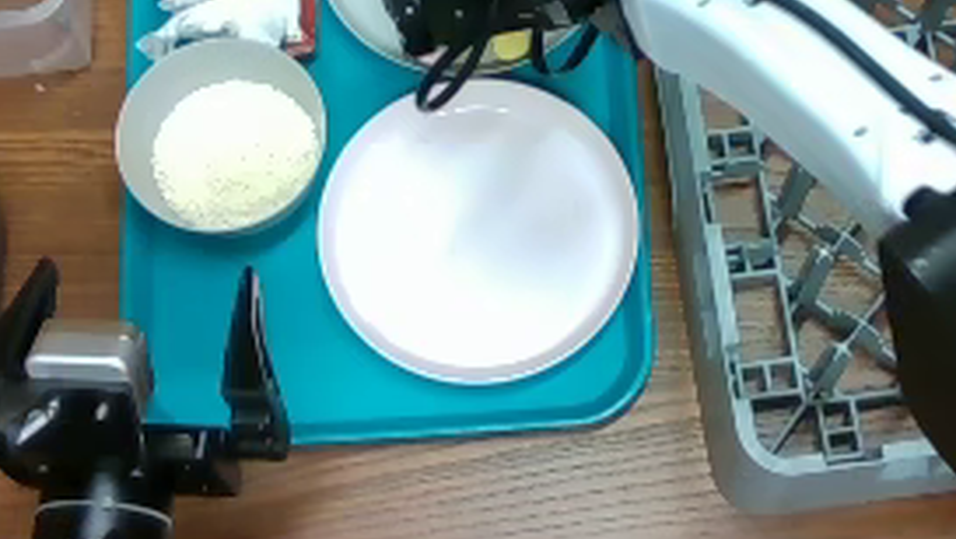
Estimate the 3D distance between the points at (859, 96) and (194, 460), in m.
0.33
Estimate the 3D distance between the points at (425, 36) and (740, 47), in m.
0.27
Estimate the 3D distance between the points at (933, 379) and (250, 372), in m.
0.31
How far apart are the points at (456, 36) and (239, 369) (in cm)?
20.7
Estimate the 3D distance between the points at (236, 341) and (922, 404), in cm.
31.0
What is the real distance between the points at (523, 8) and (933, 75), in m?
0.28
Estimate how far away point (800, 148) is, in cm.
60.1
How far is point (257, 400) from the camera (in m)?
0.69
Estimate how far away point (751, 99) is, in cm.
61.6
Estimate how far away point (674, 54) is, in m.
0.65
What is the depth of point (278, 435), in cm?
72.9
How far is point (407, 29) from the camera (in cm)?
82.7
